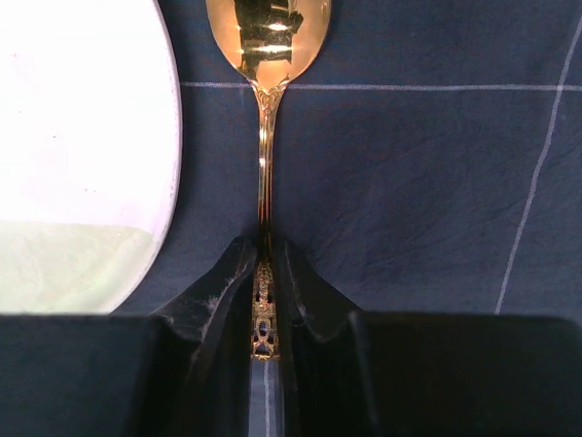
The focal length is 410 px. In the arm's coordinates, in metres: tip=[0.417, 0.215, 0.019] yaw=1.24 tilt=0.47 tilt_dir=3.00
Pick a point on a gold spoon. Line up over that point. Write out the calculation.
Gold spoon: pixel (268, 0)
Where the gripper would land: (265, 247)
Error right in the picture ≈ 0.002 m
Error up in the picture ≈ 0.082 m
Picture right, in the arm's axes = (cos(yaw), sin(yaw)) = (cos(1.24), sin(1.24)) = (0.325, 0.946)
Picture up, in the arm's axes = (-sin(yaw), cos(yaw)) = (-0.946, 0.325)
Move = error right · picture right + error up · picture up = 0.002 · (0.325, 0.946) + 0.082 · (-0.946, 0.325) = (-0.077, 0.029) m
New position = tip + move = (0.417, 0.215) + (-0.077, 0.029) = (0.340, 0.244) m
Length of the move = √((-0.077)² + 0.029²) = 0.082 m
Lined up already (within 0.02 m)? 0.082 ≥ 0.02, so no
